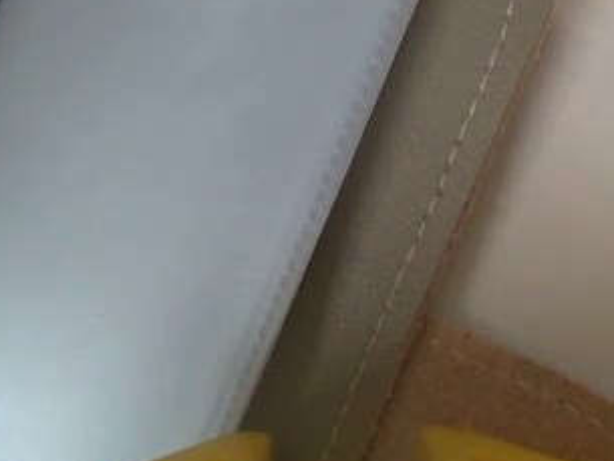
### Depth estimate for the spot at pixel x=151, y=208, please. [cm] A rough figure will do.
10 cm

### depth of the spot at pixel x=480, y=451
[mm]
83 mm

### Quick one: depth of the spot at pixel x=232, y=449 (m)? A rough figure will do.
0.08 m

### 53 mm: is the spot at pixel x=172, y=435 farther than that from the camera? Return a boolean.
true

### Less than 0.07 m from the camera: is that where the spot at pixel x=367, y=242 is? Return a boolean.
false

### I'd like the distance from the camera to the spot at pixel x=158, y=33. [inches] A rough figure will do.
4 in

